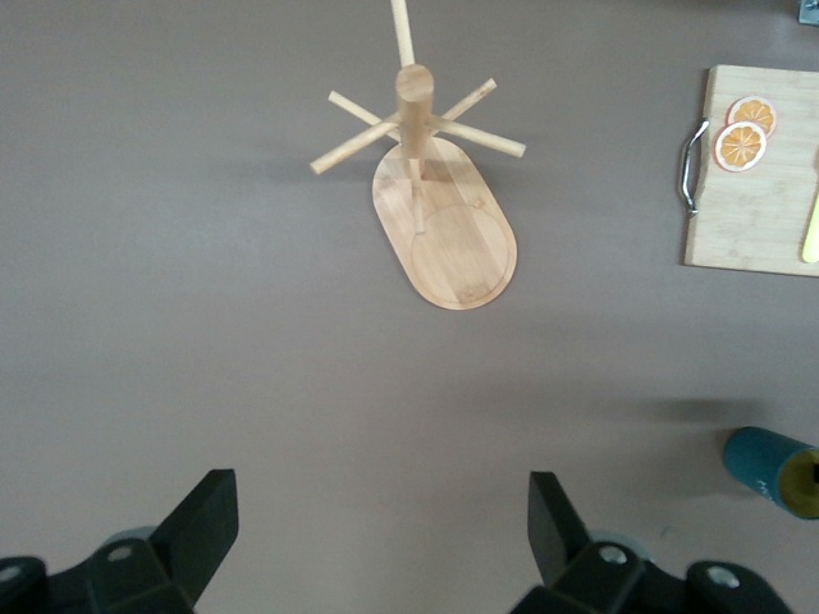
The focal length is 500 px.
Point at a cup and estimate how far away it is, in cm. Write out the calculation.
Position in the image: (773, 470)
Opposite edges: (765, 497), (787, 438)
Size in the image = √((787 - 765)² + (497 - 438)²) = 63 px
Actual size ≈ 7.5 cm
Distance from the camera = focal length × actual size / size in the image = 500 × 7.5 / 63 = 59.5 cm
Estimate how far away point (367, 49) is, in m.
0.591
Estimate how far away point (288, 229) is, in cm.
61.0
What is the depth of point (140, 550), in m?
0.107
